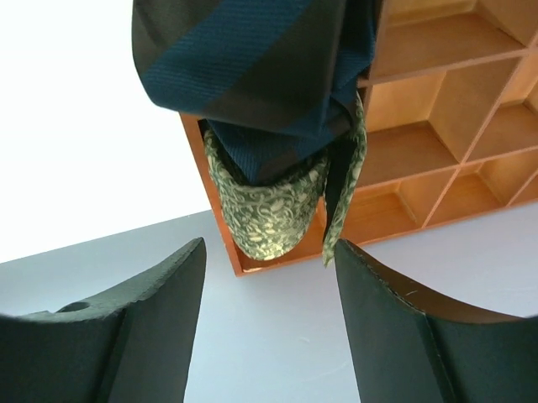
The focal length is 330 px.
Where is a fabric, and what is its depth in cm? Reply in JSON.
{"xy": [267, 217], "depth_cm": 14.9}
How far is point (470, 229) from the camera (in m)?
0.305
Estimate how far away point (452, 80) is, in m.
0.206
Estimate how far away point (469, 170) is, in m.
0.306
